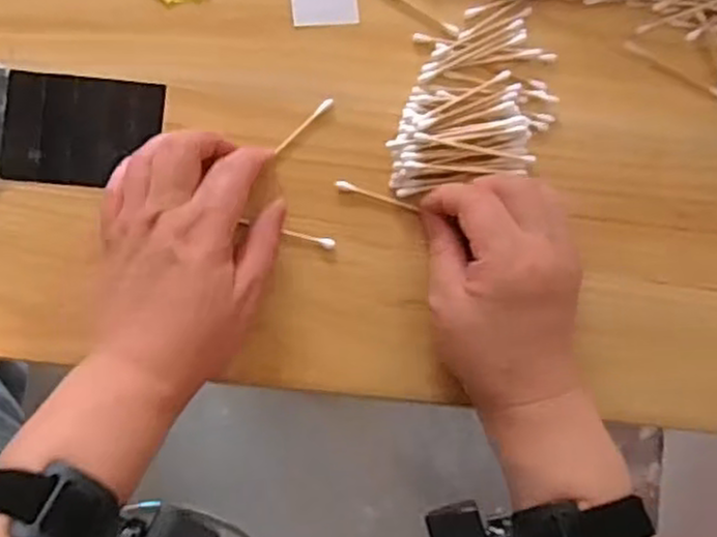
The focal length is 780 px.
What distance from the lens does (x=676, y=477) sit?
39.61 inches

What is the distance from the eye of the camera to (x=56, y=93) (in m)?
0.41

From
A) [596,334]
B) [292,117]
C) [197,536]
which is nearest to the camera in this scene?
[197,536]

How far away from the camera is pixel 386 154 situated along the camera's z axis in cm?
44.9

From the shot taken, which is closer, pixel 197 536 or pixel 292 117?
pixel 197 536

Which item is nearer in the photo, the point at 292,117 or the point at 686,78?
the point at 292,117

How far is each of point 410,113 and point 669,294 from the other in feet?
0.64

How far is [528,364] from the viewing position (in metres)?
0.40

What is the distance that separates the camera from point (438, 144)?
0.44 metres

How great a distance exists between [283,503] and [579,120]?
2.090 ft

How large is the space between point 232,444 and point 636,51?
644 mm

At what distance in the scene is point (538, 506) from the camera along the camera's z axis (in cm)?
39.9

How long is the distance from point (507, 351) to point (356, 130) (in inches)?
5.90

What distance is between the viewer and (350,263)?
443 millimetres

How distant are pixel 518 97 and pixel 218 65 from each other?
0.18m

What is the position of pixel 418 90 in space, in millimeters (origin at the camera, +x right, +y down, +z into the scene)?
(33, -103, 454)

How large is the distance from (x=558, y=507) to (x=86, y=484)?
8.77 inches

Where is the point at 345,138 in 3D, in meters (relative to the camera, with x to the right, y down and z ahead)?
(-0.009, -0.075, 0.448)

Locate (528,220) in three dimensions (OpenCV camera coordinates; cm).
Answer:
(8.6, -2.5, 41.3)

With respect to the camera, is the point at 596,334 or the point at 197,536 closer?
the point at 197,536

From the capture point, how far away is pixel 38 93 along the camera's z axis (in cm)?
40.8

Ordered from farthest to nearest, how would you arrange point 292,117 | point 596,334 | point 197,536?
point 596,334 > point 292,117 > point 197,536

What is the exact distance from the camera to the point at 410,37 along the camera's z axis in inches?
18.03
